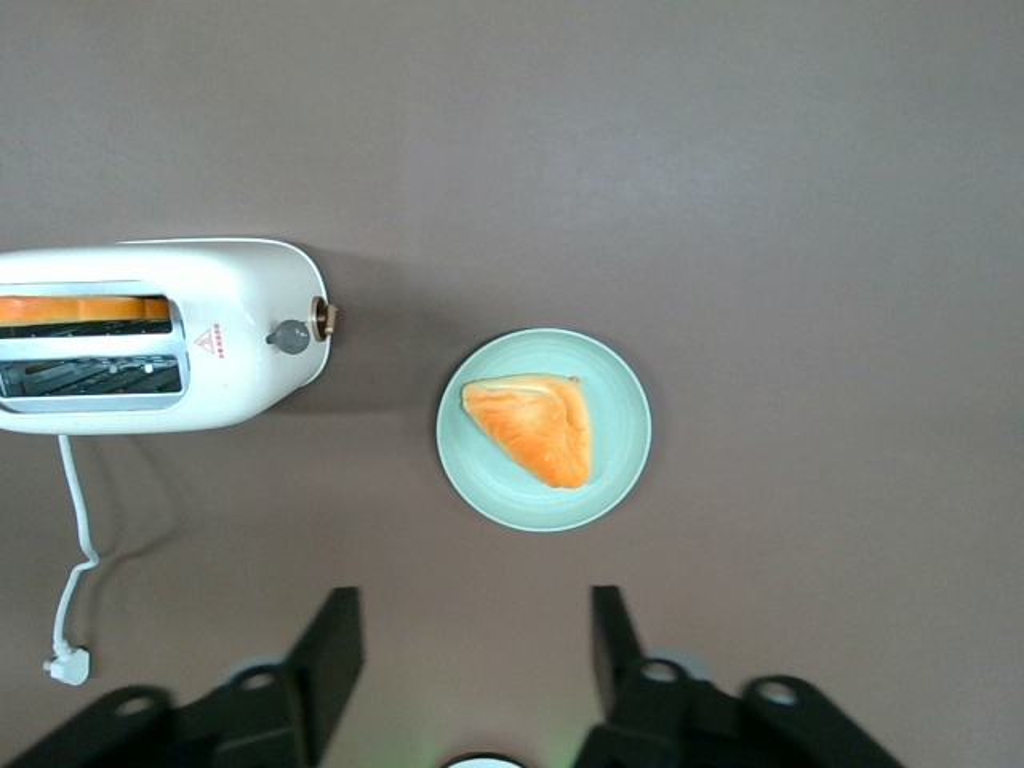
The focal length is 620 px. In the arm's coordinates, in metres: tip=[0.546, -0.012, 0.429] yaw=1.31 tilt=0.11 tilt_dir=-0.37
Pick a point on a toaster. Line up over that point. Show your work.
Toaster: pixel (148, 335)
Where the gripper would land: (515, 332)
Offset right in the picture: about -0.250 m
Offset up in the picture: about 0.026 m
Picture right, in the arm's axes = (cos(yaw), sin(yaw)) = (cos(1.31), sin(1.31)) = (0.258, 0.966)
Picture up, in the arm's axes = (-sin(yaw), cos(yaw)) = (-0.966, 0.258)
Move = offset right * picture right + offset up * picture up = -0.250 * (0.258, 0.966) + 0.026 * (-0.966, 0.258) = (-0.090, -0.235) m
Target = tip + move = (0.546, -0.012) + (-0.090, -0.235) = (0.456, -0.247) m
Length of the move = sqrt((-0.090)^2 + (-0.235)^2) = 0.252 m
Lined up before the move (within 0.02 m)? 0.252 >= 0.02, so no
